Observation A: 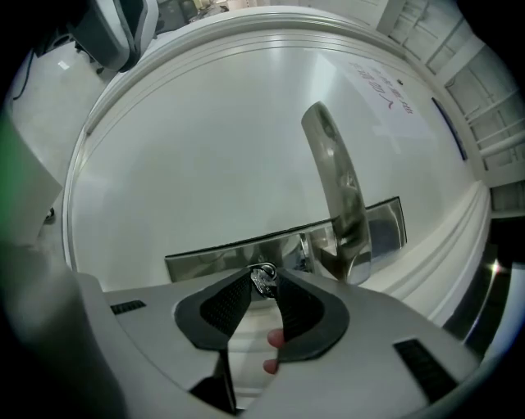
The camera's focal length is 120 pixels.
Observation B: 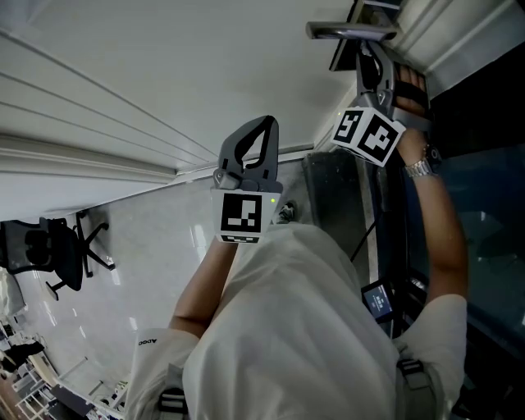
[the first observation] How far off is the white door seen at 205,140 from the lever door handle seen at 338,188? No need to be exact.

173 millimetres

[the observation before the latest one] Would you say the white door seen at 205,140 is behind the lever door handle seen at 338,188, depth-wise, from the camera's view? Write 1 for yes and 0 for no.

1

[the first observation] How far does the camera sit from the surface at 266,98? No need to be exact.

151 millimetres

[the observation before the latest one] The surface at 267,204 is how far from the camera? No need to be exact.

134 millimetres

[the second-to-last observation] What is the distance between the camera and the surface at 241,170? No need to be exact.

141 millimetres

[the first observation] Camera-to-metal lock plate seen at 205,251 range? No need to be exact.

133 millimetres

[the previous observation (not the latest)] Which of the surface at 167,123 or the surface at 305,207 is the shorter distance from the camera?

the surface at 305,207

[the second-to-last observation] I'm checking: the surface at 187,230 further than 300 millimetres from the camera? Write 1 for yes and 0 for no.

0

